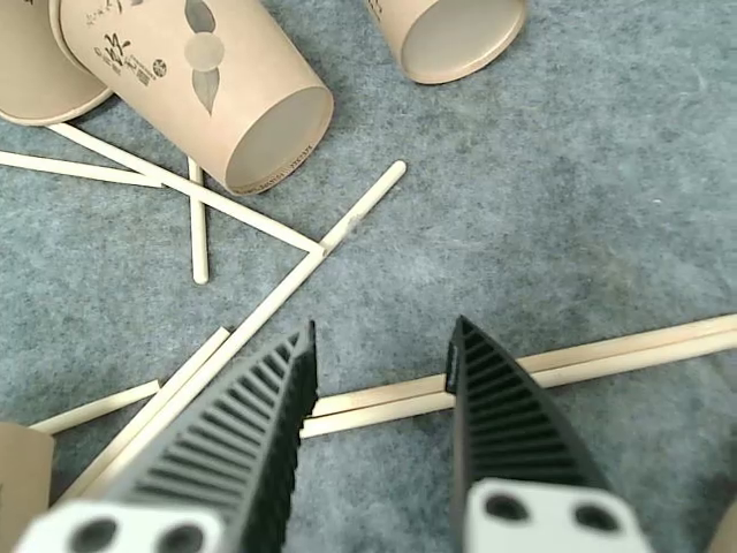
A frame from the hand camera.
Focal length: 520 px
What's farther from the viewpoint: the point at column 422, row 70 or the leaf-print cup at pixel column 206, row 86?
The point at column 422, row 70, it's more distant.

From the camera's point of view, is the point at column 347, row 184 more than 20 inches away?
No

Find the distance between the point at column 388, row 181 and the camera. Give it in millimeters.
Roughly 206 millimeters from the viewpoint.

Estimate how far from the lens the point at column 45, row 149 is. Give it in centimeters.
Depth: 23.5 centimeters.

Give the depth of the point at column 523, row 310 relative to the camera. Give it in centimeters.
The depth is 18.5 centimeters.

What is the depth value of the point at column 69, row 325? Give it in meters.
Depth: 0.200 meters.

